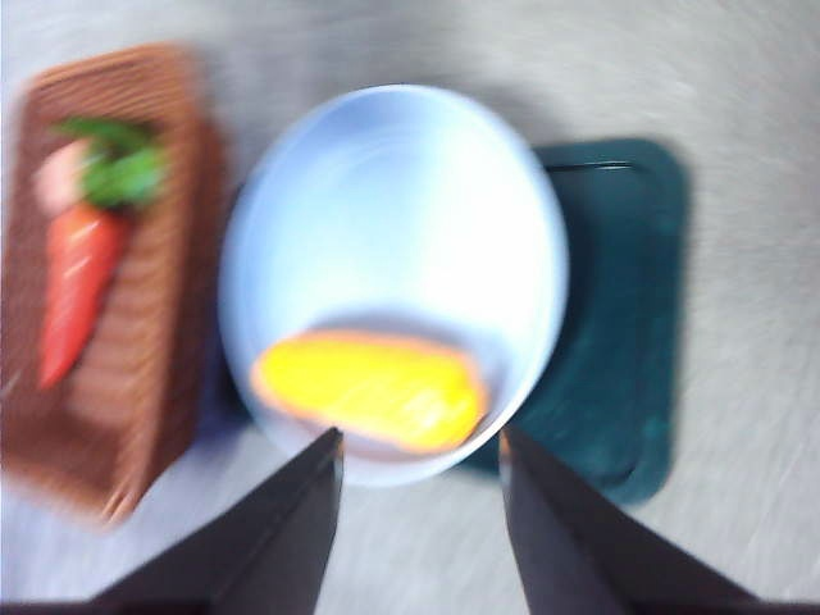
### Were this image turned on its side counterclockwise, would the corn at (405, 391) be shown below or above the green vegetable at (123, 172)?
above

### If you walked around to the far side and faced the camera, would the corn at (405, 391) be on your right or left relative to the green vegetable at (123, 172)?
left

